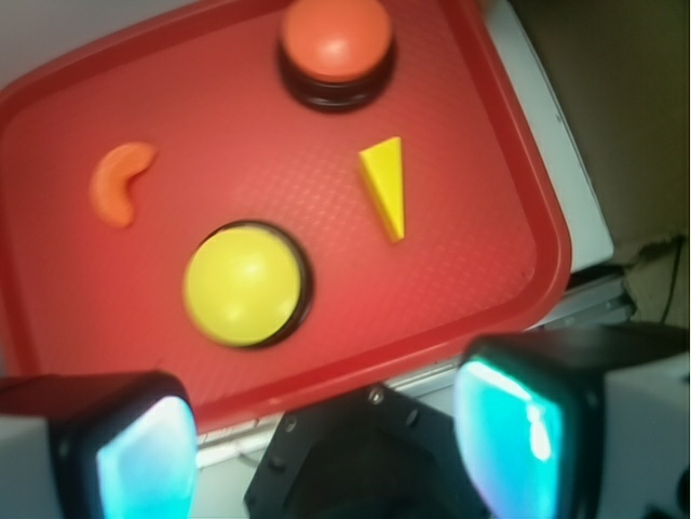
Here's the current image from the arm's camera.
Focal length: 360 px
> The spot at pixel <369, 244> to the spot at pixel <259, 469>, how far?
(A) 16.6 cm
(B) 31.7 cm
A
> Camera distance of the spot at pixel <461, 70>?
(A) 26.1 cm
(B) 15.7 cm
A
> what is distance of the spot at pixel <251, 320> to the camera
(A) 12.5 cm
(B) 21.5 cm
B
> Which is farther from the spot the photo was taken from, the spot at pixel <259, 469> or the spot at pixel <183, 95>?
(A) the spot at pixel <259, 469>
(B) the spot at pixel <183, 95>
B
